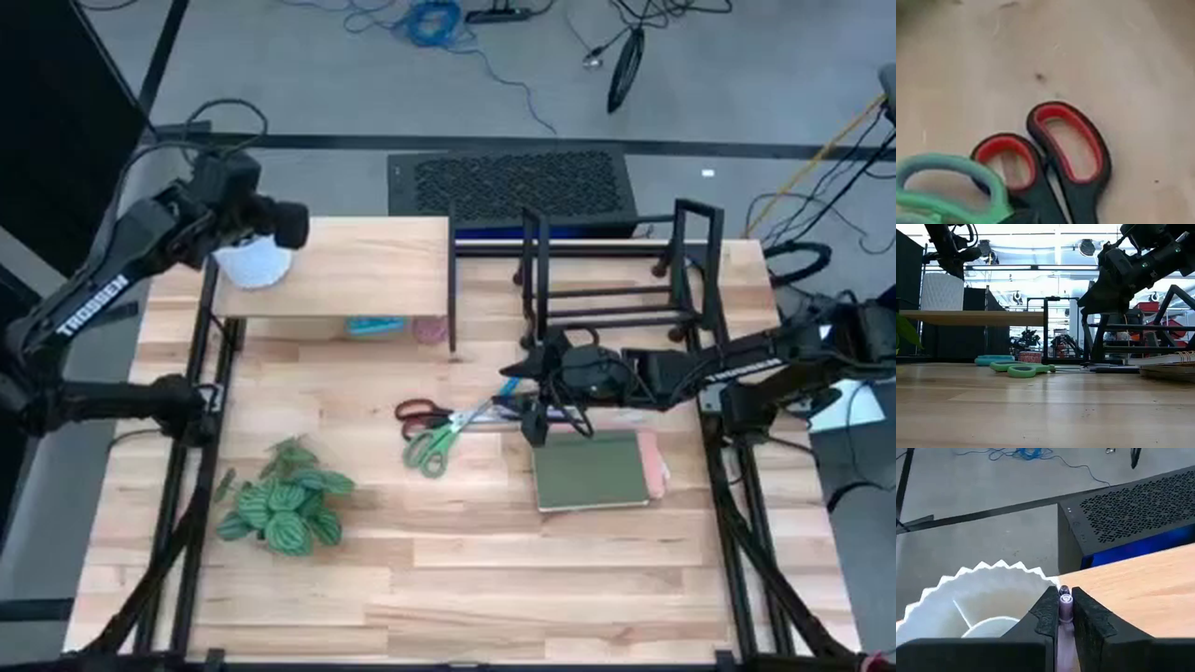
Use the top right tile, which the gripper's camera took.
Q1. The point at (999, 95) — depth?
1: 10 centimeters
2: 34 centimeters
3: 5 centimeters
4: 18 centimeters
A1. 2

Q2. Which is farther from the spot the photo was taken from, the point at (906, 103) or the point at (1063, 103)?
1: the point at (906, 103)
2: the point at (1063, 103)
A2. 1

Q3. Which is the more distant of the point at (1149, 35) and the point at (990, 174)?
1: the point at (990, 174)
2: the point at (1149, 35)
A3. 2

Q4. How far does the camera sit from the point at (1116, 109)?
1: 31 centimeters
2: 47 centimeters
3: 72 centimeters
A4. 1

